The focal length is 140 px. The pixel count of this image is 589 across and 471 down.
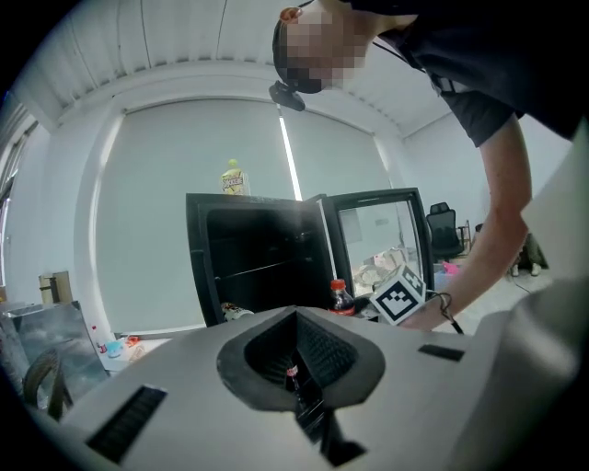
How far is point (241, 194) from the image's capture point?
0.41m

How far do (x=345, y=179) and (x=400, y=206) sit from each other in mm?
1244

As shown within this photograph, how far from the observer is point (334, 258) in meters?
0.43

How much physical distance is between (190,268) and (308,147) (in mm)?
1625

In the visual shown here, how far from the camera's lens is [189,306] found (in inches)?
30.99

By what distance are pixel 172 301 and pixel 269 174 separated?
1.28m

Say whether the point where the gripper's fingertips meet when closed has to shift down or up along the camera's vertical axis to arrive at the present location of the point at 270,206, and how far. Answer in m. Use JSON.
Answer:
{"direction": "up", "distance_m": 0.130}

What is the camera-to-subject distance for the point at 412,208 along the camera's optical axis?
44.9 cm

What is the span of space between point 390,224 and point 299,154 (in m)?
1.24

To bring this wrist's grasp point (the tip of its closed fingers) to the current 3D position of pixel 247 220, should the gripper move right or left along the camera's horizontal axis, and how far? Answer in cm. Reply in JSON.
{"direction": "left", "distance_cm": 13.6}

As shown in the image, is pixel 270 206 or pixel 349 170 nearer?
pixel 270 206

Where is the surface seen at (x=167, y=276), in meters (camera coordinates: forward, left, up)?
(0.761, 0.893, -0.285)

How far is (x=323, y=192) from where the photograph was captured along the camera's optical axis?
1388 millimetres

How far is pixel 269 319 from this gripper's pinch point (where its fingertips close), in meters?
0.04

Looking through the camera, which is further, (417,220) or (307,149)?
(307,149)

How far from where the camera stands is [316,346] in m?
0.08

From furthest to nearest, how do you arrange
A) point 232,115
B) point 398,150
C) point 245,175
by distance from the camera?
point 398,150 > point 232,115 > point 245,175

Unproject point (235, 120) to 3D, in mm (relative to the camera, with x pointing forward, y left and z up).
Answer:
(1110, 602, 1180)

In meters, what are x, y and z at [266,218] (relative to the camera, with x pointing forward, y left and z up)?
(0.390, 0.079, 0.051)

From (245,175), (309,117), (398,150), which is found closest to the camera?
(245,175)

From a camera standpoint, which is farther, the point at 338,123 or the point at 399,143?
the point at 399,143

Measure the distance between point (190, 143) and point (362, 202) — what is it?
143.3 cm

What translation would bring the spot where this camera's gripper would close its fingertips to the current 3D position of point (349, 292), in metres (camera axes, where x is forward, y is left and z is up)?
(0.290, -0.164, -0.125)

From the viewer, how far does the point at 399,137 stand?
2.26 metres

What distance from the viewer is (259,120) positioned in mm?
1214

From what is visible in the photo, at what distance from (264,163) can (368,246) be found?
1144 millimetres

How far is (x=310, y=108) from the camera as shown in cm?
146.9
